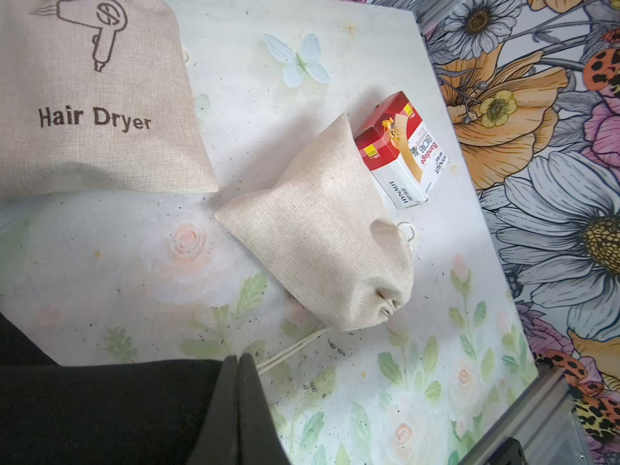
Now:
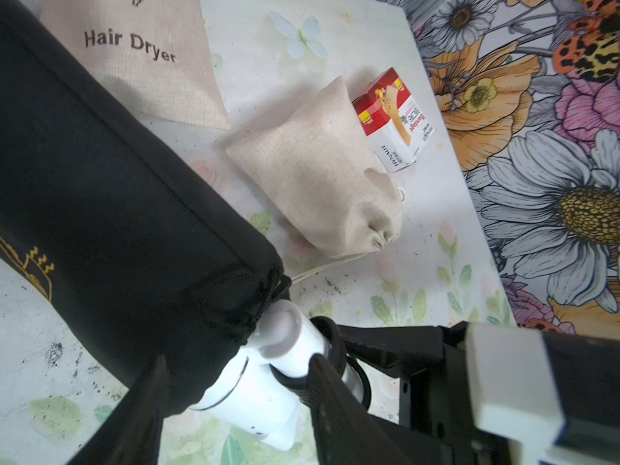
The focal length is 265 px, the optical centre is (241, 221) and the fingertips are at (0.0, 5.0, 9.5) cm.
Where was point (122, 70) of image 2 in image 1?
[85, 153]
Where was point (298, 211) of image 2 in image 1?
[296, 281]
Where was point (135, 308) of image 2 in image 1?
out of view
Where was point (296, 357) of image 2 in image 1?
out of view
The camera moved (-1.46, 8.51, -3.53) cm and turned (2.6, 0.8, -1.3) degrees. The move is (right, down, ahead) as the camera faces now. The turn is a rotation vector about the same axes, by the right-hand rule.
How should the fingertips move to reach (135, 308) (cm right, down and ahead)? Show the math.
Same point in image 1: out of view, so can't triangulate
Depth: about 14.2 cm
Right of the camera: about -5.7 cm
Down from the camera: about 4.3 cm
From the fingertips = (right, down, depth) - fingertips = (-5.7, 4.3, 14.2) - (0.0, 5.0, 9.5) = (-5.7, -0.7, 4.7) cm
Would the fingertips close on that exact spot? no
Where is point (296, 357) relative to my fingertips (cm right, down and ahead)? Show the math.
Same point in image 1: out of view, so can't triangulate
Depth: about 14.6 cm
Right of the camera: about 3.1 cm
Down from the camera: about 7.0 cm
From the fingertips = (right, down, depth) - fingertips = (3.1, 7.0, 14.6) - (0.0, 5.0, 9.5) = (3.1, 2.0, 5.1) cm
Would the fingertips close on that exact spot? no
